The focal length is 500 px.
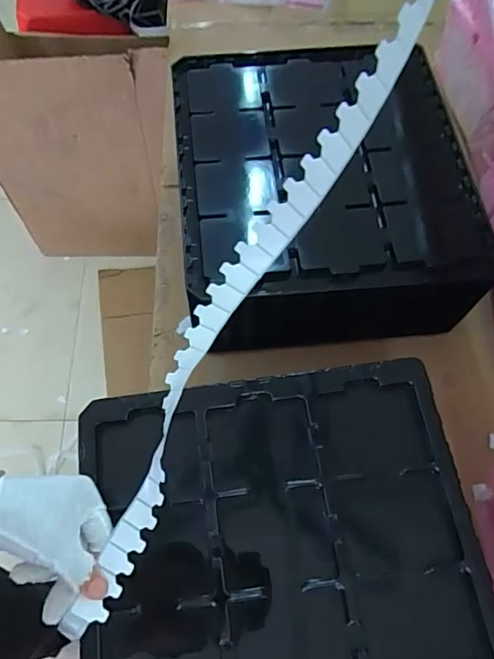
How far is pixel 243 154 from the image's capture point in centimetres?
60.9

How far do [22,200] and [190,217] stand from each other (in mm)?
989

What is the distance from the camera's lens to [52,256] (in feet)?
5.13

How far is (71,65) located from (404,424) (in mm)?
969

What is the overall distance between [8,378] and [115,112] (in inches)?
30.41

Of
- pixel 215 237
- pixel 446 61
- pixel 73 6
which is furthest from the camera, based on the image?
pixel 73 6

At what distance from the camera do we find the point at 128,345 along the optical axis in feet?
4.78

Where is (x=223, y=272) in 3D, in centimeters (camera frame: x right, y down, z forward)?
(-2.0, -4.4, 40.0)

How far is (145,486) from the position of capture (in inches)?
16.57

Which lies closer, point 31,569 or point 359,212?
point 31,569

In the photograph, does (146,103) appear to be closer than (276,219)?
No

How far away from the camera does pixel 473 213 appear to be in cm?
59.5

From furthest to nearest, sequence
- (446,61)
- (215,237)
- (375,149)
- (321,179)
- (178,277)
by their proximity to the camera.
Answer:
(446,61) → (178,277) → (375,149) → (215,237) → (321,179)

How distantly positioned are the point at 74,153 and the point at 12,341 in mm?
570

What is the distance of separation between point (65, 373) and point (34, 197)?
490 mm

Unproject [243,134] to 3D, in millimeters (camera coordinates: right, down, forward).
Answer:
(-7, -240, 627)

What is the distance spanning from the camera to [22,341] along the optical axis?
143.4 centimetres

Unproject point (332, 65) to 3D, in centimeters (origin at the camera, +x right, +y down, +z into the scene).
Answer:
(11.0, -34.8, 68.1)

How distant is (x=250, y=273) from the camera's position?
0.40 meters

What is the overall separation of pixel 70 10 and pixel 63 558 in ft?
4.75

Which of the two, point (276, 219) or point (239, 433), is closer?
point (276, 219)

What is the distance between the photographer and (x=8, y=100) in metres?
1.10

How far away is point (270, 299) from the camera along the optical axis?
0.54 meters
